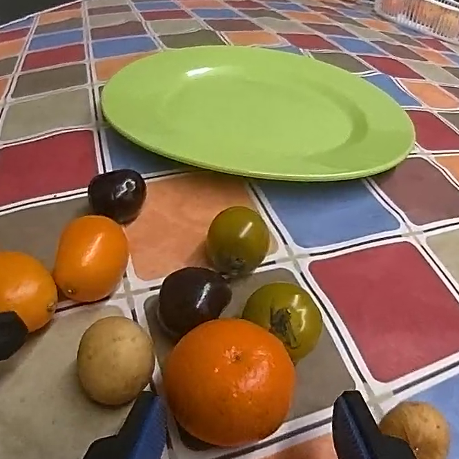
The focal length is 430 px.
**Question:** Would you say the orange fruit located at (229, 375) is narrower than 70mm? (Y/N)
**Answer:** Y

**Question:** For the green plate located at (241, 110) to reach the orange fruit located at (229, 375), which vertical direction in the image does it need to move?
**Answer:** down

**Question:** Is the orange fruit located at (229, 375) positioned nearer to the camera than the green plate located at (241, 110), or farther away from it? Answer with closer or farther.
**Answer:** closer

